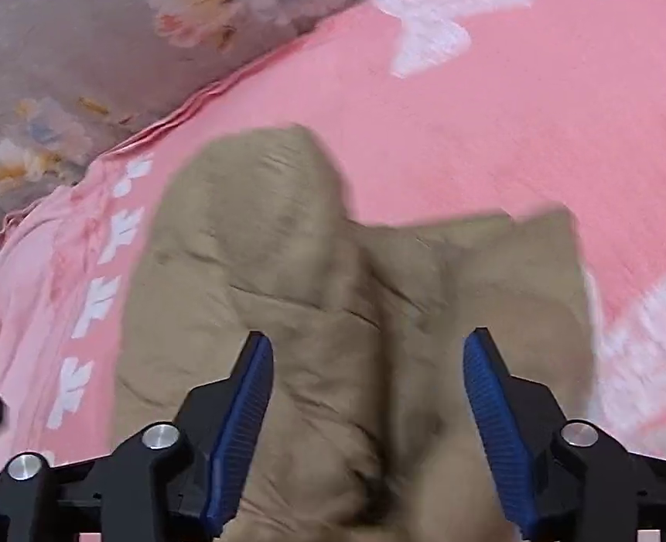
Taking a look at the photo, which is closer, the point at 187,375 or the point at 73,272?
the point at 187,375

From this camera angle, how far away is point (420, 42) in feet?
1.90

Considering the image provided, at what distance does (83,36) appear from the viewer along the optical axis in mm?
662

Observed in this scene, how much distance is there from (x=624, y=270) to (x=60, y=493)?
1.015 feet

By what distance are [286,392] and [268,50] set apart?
2.371 ft

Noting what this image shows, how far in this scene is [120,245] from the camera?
763mm

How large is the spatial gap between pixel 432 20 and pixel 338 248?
51.8 cm

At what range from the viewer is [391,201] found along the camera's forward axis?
0.44m

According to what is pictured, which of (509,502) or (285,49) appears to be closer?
(509,502)

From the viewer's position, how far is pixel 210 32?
70.9 cm

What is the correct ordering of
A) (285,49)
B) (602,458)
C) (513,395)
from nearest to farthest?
(602,458) < (513,395) < (285,49)

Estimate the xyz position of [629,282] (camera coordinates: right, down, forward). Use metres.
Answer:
(0.186, 0.011, 0.261)

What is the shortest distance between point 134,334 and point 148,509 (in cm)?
22.3

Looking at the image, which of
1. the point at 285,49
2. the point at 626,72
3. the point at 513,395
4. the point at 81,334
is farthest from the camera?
the point at 285,49

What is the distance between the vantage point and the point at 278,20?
72.3 cm

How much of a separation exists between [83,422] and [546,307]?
1.811ft

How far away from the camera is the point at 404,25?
62.7 centimetres

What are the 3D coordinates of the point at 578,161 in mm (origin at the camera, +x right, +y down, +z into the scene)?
(193, -84, 336)

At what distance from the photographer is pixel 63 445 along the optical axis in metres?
0.52

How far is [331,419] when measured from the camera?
0.666 feet

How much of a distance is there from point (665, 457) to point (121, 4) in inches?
33.43

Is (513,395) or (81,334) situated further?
(81,334)

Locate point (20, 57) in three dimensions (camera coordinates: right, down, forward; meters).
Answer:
(-0.574, -0.363, 0.666)
